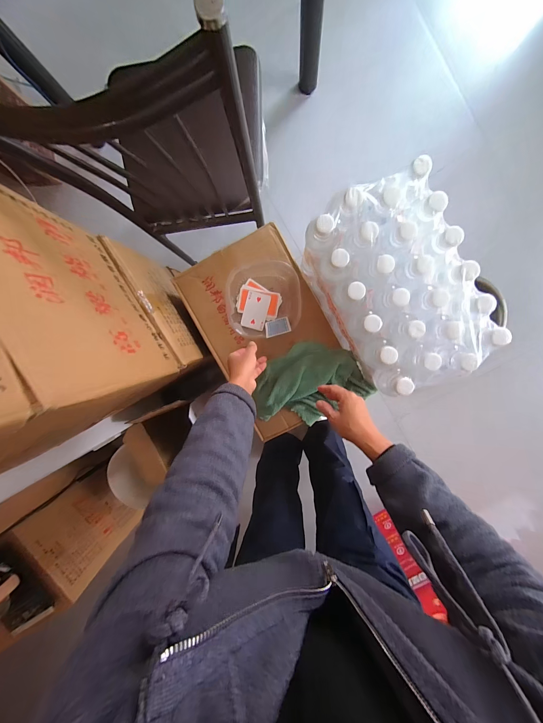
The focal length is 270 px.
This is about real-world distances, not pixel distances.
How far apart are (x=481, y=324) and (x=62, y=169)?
75.6 cm

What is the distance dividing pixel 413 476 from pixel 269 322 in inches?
16.90

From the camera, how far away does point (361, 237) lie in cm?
45.0

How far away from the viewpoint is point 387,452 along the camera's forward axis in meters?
0.373

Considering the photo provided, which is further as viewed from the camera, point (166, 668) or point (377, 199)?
point (377, 199)

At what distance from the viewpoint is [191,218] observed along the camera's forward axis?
0.703m

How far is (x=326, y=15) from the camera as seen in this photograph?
2.991 ft

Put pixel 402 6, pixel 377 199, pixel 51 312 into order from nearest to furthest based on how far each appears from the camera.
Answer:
pixel 51 312 < pixel 377 199 < pixel 402 6

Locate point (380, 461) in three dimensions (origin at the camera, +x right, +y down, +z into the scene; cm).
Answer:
(15.2, 13.9, 37.4)

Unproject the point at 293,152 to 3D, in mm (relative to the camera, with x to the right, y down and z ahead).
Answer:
(91, -855, 1093)

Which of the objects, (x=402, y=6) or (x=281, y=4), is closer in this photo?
(x=402, y=6)

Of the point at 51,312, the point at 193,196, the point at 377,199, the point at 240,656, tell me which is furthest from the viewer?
the point at 193,196

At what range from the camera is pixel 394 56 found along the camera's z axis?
0.982m

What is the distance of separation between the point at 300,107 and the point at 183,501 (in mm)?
1352

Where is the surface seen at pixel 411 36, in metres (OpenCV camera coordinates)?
(0.508, -1.177, 0.969)

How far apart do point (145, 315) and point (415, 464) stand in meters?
0.529

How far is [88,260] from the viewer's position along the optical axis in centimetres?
44.3

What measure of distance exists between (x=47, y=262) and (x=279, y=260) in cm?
43.8

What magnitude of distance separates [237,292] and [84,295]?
13.12 inches

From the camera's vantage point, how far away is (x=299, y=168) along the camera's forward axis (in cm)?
112.4

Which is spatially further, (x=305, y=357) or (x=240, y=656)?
(x=305, y=357)

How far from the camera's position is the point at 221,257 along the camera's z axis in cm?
63.9

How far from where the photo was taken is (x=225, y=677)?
162 millimetres
